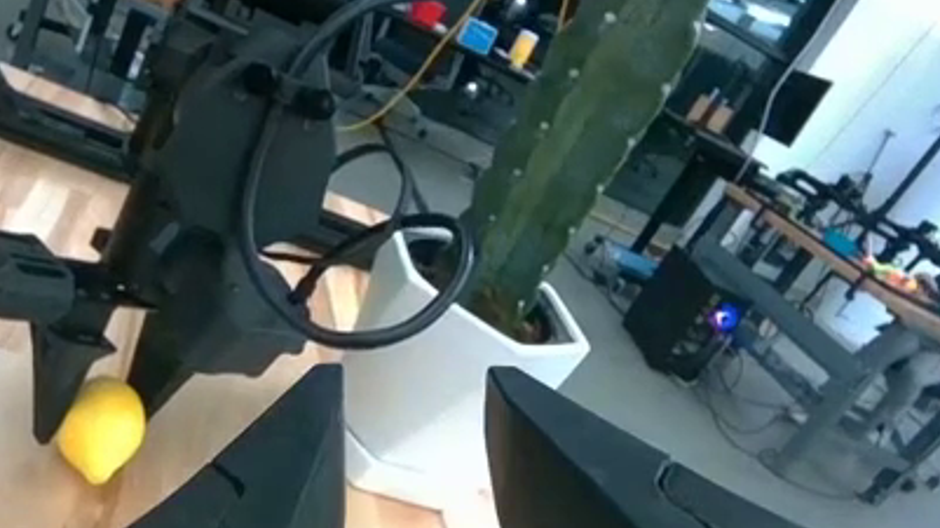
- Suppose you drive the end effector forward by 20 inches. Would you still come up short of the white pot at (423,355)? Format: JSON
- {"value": false}
